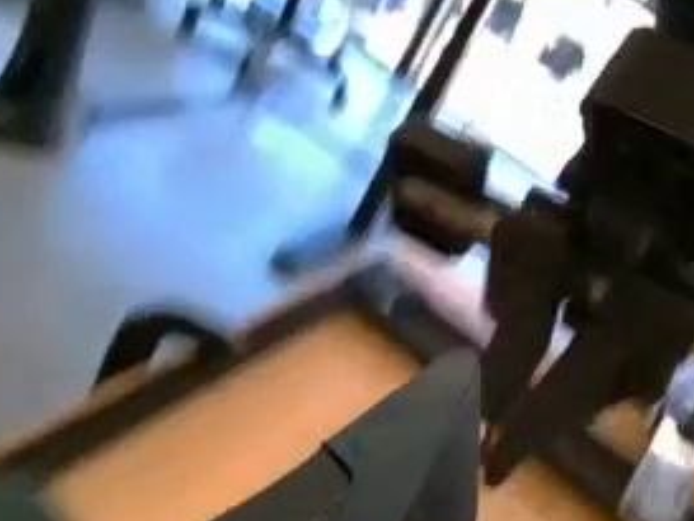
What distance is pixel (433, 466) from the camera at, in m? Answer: 0.074 m
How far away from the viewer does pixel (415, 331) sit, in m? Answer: 0.706 m
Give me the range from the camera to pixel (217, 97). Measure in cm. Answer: 286.7 cm
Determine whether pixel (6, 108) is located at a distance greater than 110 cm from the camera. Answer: yes
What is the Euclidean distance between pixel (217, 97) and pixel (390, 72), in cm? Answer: 103.7 cm
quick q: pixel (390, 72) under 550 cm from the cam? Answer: yes
